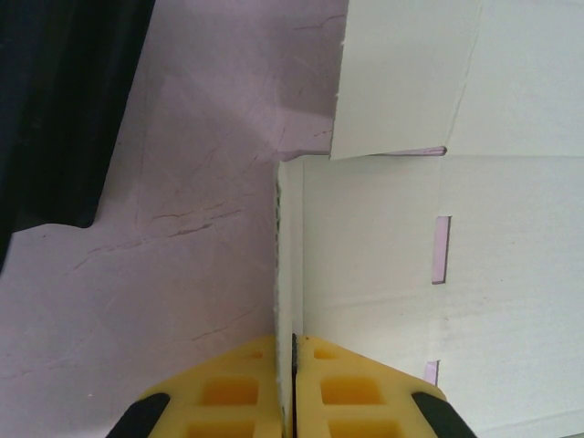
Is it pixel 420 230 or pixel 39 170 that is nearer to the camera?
pixel 39 170

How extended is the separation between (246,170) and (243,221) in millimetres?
13

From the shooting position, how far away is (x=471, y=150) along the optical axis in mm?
100

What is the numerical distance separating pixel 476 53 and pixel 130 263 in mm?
103

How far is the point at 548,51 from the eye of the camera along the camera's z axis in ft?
0.33

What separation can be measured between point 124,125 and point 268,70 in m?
0.04

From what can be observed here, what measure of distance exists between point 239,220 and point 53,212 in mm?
40

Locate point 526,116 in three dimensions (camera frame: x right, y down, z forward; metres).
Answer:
(0.069, -0.030, 0.102)

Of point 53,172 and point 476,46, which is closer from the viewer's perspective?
point 53,172

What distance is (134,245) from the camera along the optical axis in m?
0.08

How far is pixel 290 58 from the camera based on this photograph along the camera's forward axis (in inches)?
3.38

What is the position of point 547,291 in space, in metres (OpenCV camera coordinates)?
(0.086, 0.023, 0.116)

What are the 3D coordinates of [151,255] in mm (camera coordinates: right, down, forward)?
(-32, 8, 85)

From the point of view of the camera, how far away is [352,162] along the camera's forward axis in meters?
0.09

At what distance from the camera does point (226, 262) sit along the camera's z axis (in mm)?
90

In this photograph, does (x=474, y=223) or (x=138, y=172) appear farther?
(x=474, y=223)

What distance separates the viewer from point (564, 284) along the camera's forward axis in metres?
0.12

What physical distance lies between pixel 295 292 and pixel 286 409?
35 millimetres

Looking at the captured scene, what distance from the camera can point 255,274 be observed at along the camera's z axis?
3.64 inches

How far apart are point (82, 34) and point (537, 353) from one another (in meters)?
0.16

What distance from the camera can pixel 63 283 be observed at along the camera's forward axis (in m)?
0.08
